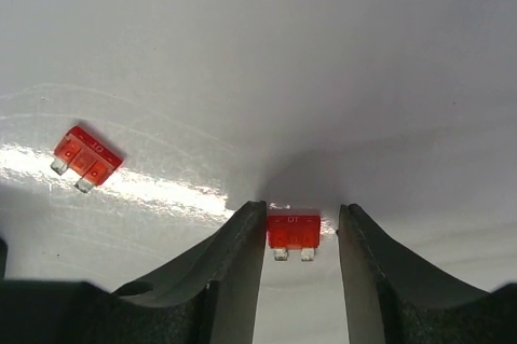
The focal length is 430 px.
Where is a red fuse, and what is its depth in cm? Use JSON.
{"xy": [80, 152], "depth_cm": 14.0}
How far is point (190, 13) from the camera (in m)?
0.125
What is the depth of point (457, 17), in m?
0.127
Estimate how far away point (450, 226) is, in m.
0.156
